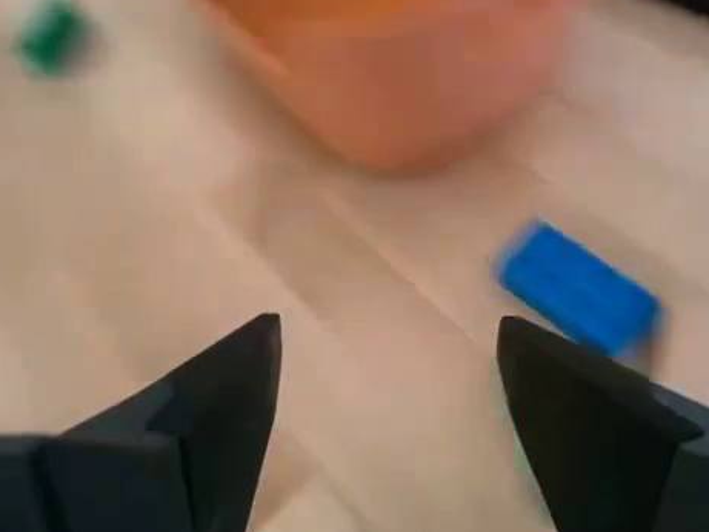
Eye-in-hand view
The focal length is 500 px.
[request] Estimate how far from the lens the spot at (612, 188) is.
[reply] approx. 25.7 centimetres
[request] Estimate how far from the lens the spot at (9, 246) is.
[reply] approx. 30.7 centimetres
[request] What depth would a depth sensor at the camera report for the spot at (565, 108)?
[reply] approx. 28.3 centimetres
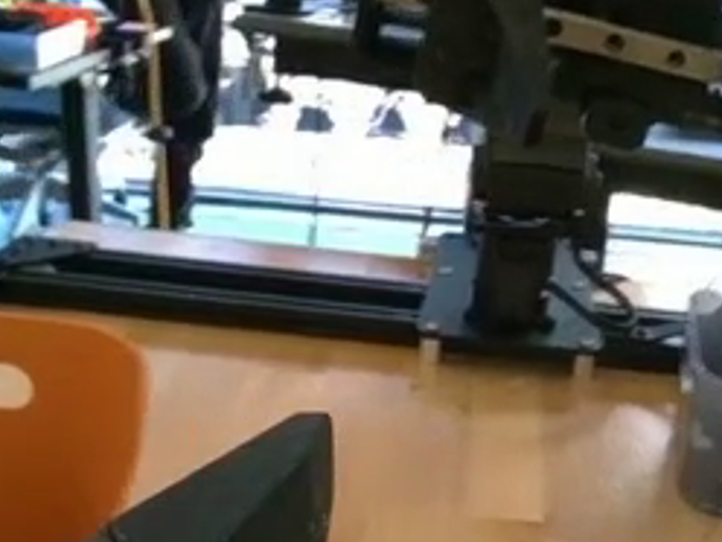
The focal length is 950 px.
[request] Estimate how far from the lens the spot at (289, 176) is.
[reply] approx. 327.1 centimetres
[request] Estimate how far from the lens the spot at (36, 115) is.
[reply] approx. 211.9 centimetres
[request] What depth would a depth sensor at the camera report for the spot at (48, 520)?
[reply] approx. 41.6 centimetres
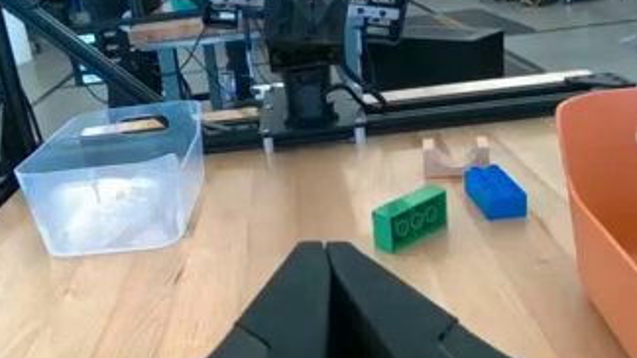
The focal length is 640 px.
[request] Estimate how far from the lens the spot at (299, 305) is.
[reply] approx. 7.9 centimetres
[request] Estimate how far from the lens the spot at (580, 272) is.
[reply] approx. 40.9 centimetres
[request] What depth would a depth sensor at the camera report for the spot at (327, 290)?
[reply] approx. 8.4 centimetres
